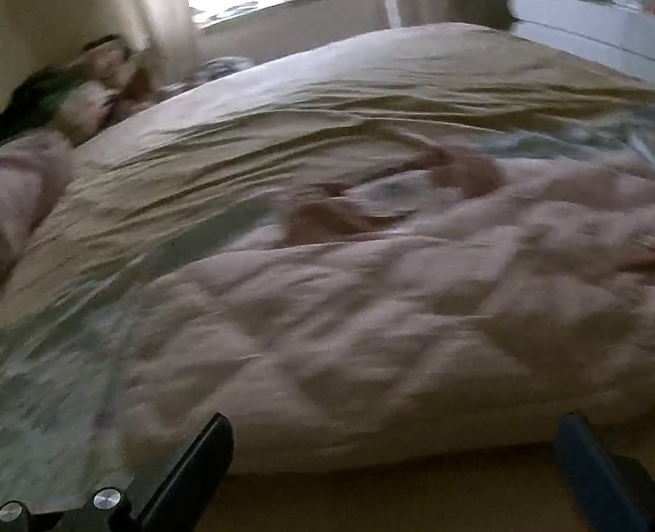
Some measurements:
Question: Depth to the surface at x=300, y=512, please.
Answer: About 19.1 centimetres.

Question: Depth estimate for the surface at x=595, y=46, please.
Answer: About 125.9 centimetres.

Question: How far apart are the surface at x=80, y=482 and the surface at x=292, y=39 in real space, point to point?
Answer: About 268.2 centimetres.

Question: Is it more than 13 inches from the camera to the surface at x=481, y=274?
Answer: No.

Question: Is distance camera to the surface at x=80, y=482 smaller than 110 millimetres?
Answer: No.

